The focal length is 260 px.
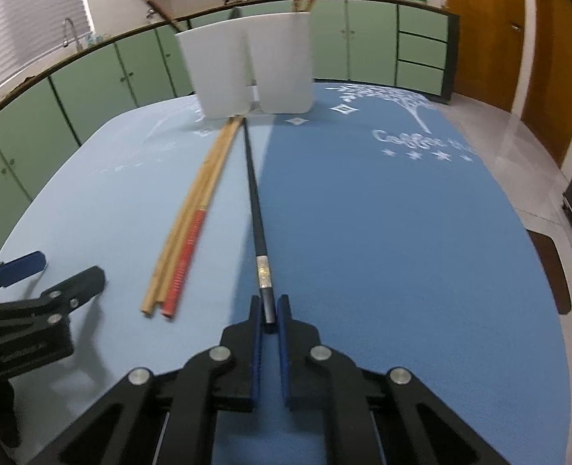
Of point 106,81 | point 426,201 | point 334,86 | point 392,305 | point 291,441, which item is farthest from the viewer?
point 106,81

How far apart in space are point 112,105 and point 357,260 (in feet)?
5.666

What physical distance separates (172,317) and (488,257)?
0.672ft

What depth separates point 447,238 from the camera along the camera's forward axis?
0.490ft

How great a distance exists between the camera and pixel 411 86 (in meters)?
1.598

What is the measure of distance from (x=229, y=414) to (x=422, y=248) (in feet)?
0.467

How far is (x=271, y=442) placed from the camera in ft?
0.279

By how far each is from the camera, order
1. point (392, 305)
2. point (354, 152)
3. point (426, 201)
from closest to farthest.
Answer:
point (392, 305) < point (426, 201) < point (354, 152)

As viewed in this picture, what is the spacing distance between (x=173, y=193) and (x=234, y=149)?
0.075 meters

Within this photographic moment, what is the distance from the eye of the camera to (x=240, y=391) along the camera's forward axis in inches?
2.47

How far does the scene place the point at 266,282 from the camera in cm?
13.5

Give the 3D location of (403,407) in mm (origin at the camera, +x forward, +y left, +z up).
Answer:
(52, -32, -46)

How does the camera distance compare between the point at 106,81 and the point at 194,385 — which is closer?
the point at 194,385

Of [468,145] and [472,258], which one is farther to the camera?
[468,145]

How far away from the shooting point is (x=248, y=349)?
3.17 inches

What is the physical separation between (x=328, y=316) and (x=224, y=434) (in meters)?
0.078

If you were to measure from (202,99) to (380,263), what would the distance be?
278 mm

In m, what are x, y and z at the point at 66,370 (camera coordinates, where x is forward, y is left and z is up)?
(0.102, 0.139, -0.088)

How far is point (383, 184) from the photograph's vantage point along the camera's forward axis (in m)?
0.188

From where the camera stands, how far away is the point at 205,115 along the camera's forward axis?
0.980 feet

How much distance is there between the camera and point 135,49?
119.3cm

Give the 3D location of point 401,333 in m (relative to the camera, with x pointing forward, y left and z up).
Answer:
(0.114, -0.059, -0.050)

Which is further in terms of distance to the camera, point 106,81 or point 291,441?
point 106,81
